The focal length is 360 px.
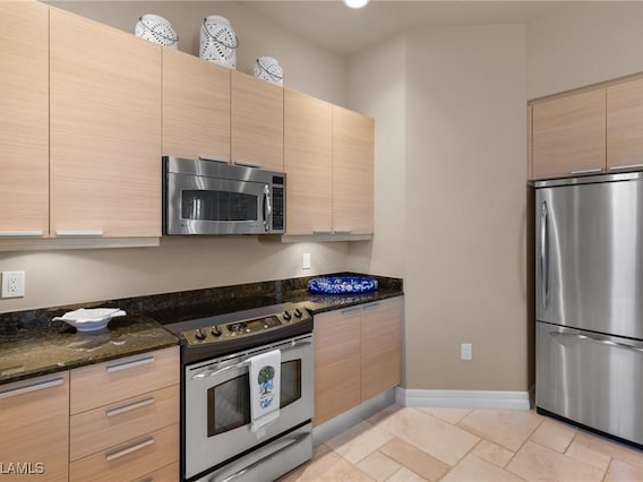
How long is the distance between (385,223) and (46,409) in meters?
2.38

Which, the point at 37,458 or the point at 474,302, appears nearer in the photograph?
the point at 37,458

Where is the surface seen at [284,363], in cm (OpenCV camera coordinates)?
(-21, 70, 206)

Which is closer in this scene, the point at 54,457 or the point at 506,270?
the point at 54,457

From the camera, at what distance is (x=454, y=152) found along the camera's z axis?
110 inches

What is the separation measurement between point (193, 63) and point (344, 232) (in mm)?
1535

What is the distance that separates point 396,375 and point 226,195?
1888mm

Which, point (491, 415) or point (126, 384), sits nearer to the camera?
point (126, 384)

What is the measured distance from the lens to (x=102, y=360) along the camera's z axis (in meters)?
1.43

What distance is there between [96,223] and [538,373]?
9.96 feet

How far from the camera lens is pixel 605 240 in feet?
7.56

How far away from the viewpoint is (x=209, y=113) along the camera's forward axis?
2.07 meters

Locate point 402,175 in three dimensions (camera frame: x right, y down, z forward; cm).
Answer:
(65, -52, 287)

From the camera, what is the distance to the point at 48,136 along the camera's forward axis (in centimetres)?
158

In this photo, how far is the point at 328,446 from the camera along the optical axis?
7.72 ft

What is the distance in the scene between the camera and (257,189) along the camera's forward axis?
7.36ft

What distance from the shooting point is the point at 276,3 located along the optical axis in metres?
2.56

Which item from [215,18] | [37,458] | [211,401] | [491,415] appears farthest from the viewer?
[491,415]

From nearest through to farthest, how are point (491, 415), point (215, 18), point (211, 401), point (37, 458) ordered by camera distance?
point (37, 458) → point (211, 401) → point (215, 18) → point (491, 415)

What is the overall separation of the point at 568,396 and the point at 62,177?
3300 millimetres

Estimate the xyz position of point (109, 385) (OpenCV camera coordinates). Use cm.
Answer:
(-85, 58, 147)

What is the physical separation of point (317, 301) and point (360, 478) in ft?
3.45

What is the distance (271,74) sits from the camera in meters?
2.43
